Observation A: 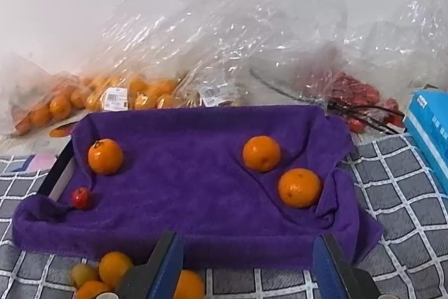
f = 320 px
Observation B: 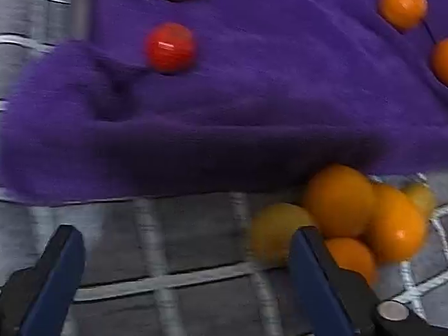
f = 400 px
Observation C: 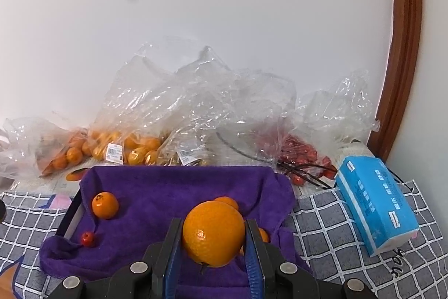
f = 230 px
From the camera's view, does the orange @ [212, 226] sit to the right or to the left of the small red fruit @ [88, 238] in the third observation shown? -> Right.
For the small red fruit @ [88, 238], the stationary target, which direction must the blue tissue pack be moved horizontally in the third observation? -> Left.
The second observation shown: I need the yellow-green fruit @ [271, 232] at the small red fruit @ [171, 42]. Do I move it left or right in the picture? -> Left.
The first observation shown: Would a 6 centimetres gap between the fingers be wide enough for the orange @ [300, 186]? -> Yep.
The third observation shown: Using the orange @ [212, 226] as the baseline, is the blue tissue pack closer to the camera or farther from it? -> Farther.
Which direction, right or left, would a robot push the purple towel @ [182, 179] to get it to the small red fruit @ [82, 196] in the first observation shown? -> Left.
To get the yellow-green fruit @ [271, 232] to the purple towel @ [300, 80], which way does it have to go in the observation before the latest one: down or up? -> Up.
